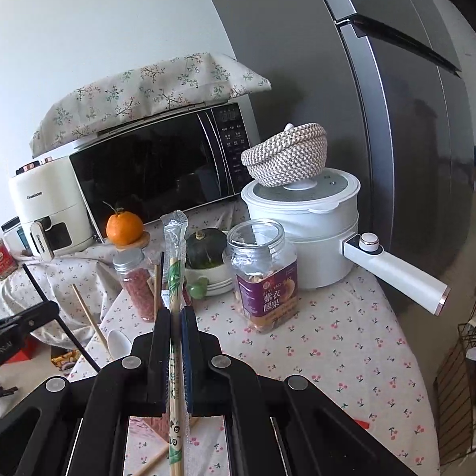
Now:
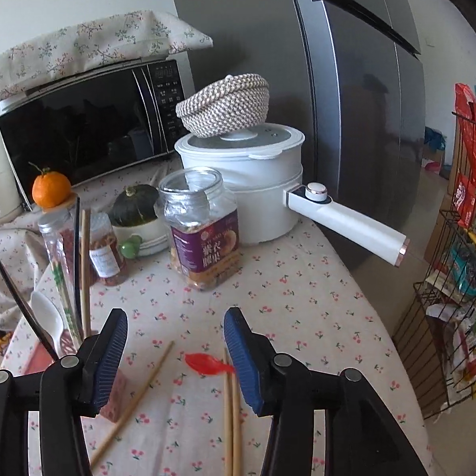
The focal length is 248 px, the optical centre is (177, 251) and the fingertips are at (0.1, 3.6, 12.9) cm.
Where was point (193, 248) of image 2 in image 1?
[256, 296]
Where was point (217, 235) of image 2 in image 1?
[278, 284]
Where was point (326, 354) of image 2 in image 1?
[362, 397]
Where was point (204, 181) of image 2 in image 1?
[268, 232]
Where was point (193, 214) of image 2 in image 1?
[257, 266]
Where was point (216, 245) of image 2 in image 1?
[276, 293]
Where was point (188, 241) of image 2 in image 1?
[251, 289]
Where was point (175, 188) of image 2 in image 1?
[241, 239]
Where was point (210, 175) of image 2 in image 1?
[274, 227]
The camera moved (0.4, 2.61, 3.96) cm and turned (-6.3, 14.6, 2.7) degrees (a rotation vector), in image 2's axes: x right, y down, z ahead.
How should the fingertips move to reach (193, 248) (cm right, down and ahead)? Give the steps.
Match in image 1: (256, 296)
Lens distortion: too large to triangulate
Depth by eye ≈ 32.0 cm
Right of the camera = (x − centre x) × depth ÷ focal length = (193 − 177) × 32.0 ÷ 248 = 2.1 cm
Down from the camera = (y − centre y) × depth ÷ focal length = (248 − 251) × 32.0 ÷ 248 = -0.4 cm
Offset = (right, down, depth) − fingertips = (2.1, -0.4, 32.0) − (0.1, 3.6, 12.9) = (2.0, -4.0, 19.1) cm
Between the fingers? no
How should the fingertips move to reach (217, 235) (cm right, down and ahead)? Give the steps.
Match in image 1: (278, 284)
Lens distortion: too large to triangulate
Depth by eye ≈ 32.8 cm
Right of the camera ≈ 5.5 cm
Down from the camera ≈ -2.1 cm
Offset = (right, down, depth) − fingertips = (5.5, -2.1, 32.8) − (0.1, 3.6, 12.9) = (5.4, -5.7, 19.9) cm
Between the fingers? no
